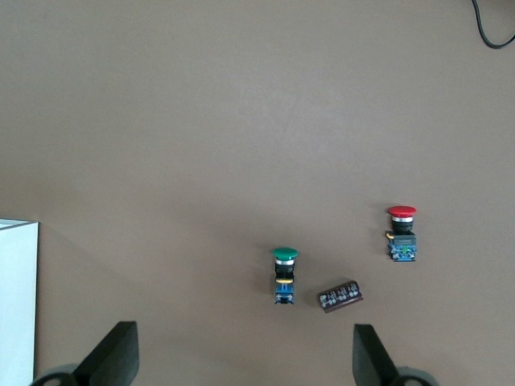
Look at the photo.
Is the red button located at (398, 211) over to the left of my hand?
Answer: No
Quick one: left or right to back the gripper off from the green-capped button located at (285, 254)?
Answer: Left
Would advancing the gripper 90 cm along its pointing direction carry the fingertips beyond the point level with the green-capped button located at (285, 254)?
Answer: Yes
